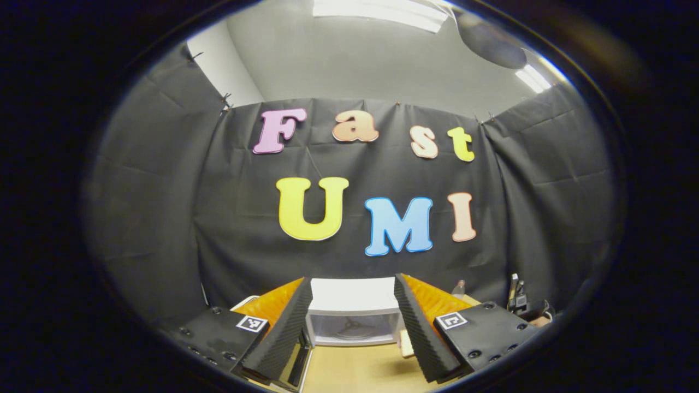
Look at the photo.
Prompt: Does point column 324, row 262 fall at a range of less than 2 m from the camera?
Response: Yes

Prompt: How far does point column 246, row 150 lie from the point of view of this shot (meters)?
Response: About 0.83 m

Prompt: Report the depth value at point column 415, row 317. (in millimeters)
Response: About 75 mm

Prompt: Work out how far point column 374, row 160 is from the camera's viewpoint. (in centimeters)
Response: About 89 cm

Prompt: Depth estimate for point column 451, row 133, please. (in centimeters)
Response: About 97 cm

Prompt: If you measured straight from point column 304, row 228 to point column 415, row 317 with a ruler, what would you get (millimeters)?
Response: About 745 mm

